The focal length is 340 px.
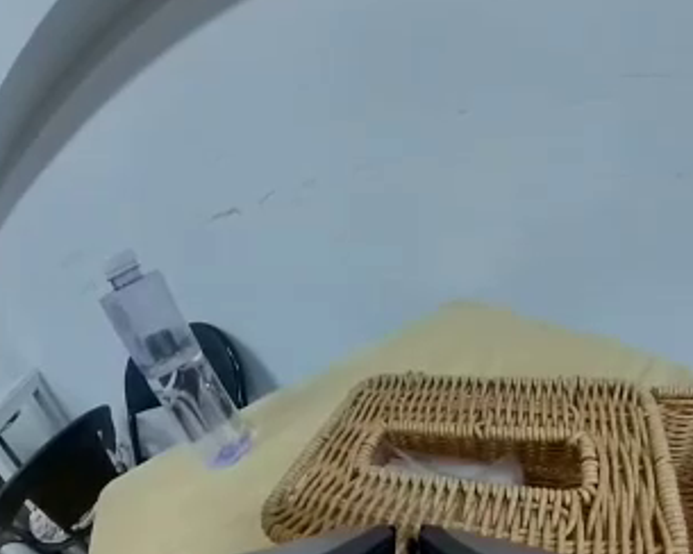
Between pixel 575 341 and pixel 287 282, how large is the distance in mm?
496

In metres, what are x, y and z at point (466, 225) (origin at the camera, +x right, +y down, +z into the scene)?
(0.178, -0.082, 0.507)

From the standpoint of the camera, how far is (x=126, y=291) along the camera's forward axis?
285mm

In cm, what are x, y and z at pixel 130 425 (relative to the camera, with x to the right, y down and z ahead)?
(-59.9, 36.6, 81.4)

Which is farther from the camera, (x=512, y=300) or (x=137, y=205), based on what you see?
(x=137, y=205)

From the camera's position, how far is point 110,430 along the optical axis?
3.224 feet

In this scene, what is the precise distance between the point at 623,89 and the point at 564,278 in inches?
11.23

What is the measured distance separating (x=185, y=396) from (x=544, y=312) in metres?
0.51

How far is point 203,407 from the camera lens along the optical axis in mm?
317

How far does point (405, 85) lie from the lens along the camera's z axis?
19.10 inches

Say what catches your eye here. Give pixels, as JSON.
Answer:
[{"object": "flipped-open lid", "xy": [471, 477]}]

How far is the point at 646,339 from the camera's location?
0.42 m

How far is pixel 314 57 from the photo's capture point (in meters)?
0.52

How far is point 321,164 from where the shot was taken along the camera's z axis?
22.42 inches

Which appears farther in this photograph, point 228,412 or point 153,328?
point 228,412

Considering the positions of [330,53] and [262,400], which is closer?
[262,400]

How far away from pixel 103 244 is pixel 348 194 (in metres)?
0.68

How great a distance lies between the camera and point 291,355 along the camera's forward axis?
27.85 inches
